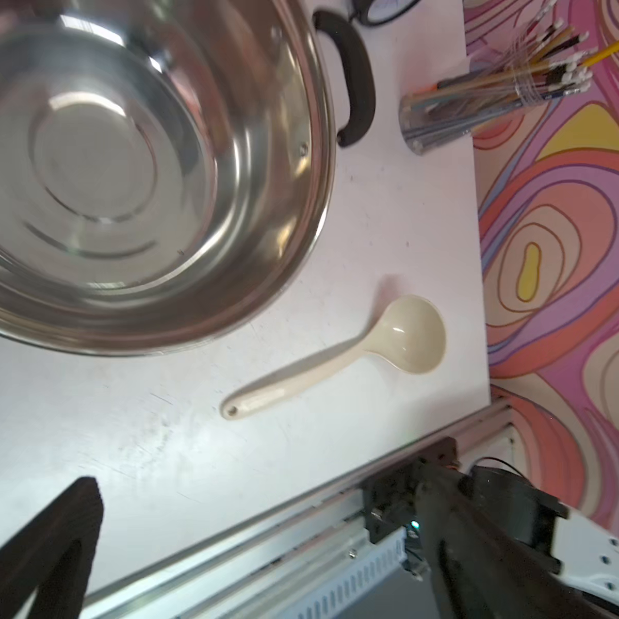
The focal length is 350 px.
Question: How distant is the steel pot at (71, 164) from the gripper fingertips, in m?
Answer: Looks like 0.256m.

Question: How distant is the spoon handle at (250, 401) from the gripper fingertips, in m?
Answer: Looks like 0.236m.

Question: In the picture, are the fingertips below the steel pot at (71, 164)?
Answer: Yes.

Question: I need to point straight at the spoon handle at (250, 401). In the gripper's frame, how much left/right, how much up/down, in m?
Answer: Shift 0.010m left and 0.136m down.

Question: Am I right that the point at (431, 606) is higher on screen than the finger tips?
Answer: No.

